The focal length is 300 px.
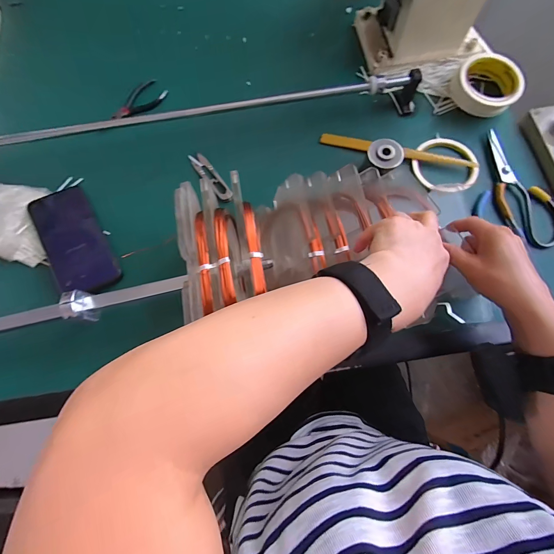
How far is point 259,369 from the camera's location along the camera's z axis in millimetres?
152

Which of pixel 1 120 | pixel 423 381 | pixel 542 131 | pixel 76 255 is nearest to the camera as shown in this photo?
pixel 76 255

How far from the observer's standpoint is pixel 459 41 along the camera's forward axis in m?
0.47

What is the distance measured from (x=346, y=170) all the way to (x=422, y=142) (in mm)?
197

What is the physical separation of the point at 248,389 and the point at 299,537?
128mm

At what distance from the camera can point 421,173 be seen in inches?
17.27

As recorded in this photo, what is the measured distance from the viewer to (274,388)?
15.2 cm

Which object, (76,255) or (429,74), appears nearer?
(76,255)

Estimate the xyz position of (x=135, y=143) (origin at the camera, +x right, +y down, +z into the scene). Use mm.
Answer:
(-285, -269, 599)

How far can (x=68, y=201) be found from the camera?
1.413ft

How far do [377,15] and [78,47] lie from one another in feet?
2.24

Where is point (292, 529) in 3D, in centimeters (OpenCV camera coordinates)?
(1.0, 17.1, 20.1)

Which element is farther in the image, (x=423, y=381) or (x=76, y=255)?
(x=423, y=381)

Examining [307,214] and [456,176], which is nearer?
[307,214]

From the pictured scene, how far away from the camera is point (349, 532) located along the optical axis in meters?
0.19

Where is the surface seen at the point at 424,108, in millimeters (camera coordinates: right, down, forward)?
(232, -265, 467)

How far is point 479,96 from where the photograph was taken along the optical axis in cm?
44.4

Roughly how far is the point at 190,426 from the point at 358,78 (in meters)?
0.57

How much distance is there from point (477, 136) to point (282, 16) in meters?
0.41

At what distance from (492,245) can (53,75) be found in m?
0.99

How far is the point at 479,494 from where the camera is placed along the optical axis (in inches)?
8.34

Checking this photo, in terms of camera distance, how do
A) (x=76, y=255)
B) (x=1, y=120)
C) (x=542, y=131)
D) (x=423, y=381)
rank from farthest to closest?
(x=423, y=381)
(x=1, y=120)
(x=542, y=131)
(x=76, y=255)

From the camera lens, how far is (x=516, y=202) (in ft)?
1.39
